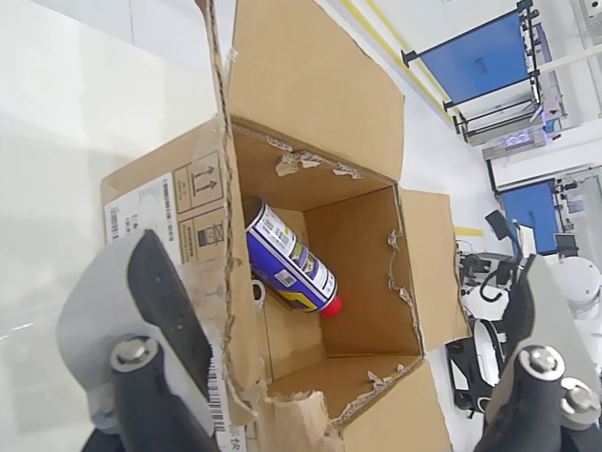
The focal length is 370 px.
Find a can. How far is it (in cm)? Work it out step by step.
Pixel: (290, 260)
Edge pixels: (262, 283), (304, 244)
Size in pixels = sqrt((304 - 262)^2 + (283 - 244)^2) = 57 px
Real size: about 6.7 cm
Distance from the camera = focal length * real size / size in pixels = 370 * 6.7 / 57 = 43.5 cm
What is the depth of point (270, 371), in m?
0.451
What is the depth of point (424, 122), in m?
3.824
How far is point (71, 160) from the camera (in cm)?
30.7
